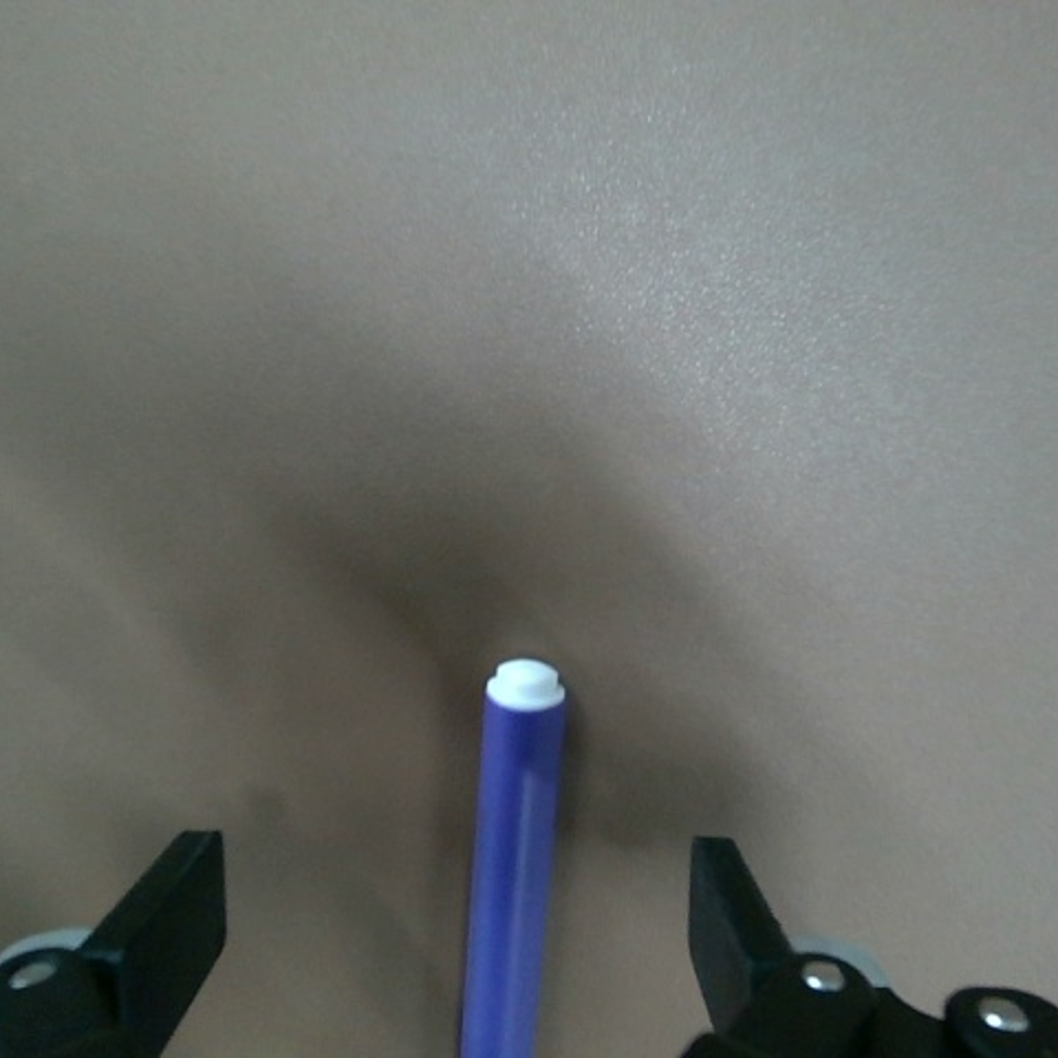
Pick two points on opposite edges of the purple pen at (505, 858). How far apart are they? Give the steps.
Physical size ≈ 1.5 cm
Opposite edges: (472, 856), (551, 862)
Size in pixels = √((551 − 472)² + (862 − 856)²) = 79 px
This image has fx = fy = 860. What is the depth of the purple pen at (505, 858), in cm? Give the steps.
Depth = focal length × physical size / size in pixels = 860 × 1.5 / 79 = 16.3 cm
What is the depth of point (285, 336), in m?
0.16
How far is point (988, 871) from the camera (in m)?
0.17
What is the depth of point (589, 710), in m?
0.17
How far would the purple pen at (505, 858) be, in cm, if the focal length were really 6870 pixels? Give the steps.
Depth = focal length × physical size / size in pixels = 6870 × 1.5 / 79 = 130.4 cm
